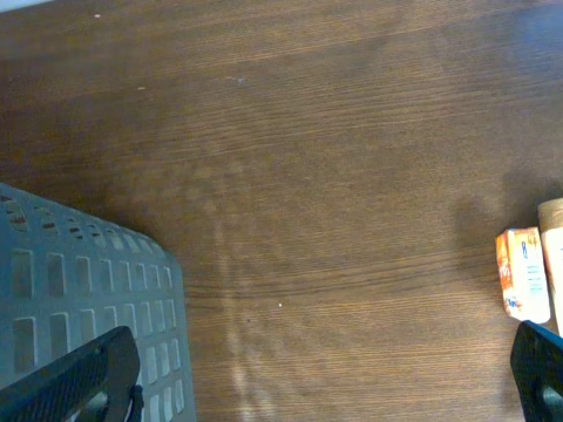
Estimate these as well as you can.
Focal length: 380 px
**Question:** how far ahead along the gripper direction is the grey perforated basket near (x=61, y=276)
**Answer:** 4.4 inches

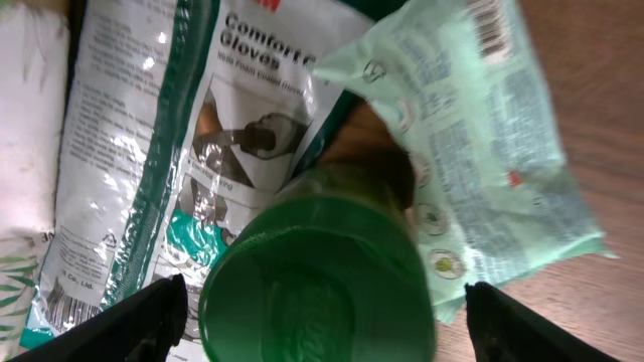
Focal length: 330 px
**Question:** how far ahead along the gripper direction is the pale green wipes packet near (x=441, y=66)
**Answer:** 1.7 inches

